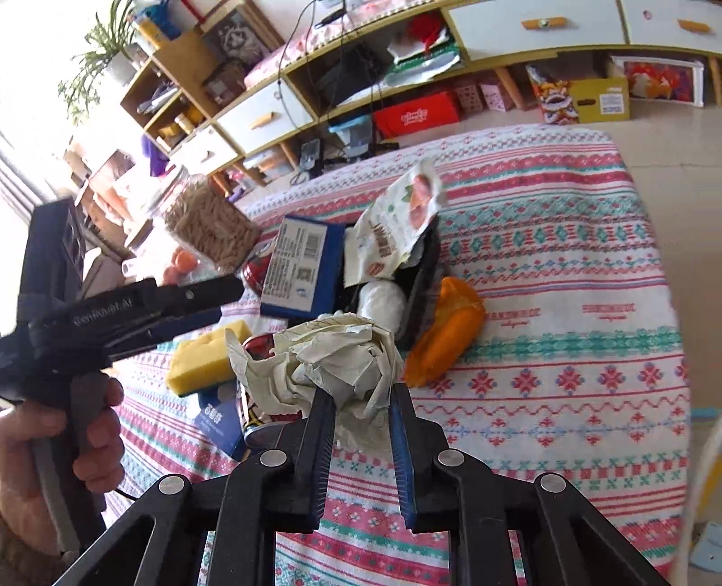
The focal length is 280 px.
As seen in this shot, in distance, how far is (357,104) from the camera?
88.6 cm

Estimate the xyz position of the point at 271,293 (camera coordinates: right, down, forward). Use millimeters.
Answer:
(-65, -4, 230)

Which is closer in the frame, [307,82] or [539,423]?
[539,423]

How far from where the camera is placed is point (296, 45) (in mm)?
726

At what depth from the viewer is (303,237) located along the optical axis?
0.25 metres

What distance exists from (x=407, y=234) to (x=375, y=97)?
0.86 meters

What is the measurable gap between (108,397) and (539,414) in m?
0.25

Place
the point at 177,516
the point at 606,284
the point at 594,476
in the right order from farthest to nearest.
the point at 606,284
the point at 594,476
the point at 177,516

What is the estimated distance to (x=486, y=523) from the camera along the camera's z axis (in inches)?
1.86

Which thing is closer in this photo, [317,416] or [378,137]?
[317,416]

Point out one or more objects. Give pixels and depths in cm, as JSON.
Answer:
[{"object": "orange peel", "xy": [447, 334], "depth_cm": 19.4}, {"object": "crumpled paper ball", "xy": [334, 356], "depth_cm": 11.2}]

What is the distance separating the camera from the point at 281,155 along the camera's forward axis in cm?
105.6

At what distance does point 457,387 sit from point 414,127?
1010 mm

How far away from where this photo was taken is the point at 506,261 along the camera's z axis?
0.22 metres

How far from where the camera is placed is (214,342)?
276 millimetres

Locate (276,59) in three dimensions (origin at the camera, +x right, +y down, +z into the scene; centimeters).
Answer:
(-25.9, -75.6, 76.3)

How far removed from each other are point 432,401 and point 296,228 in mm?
172

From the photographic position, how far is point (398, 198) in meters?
0.24
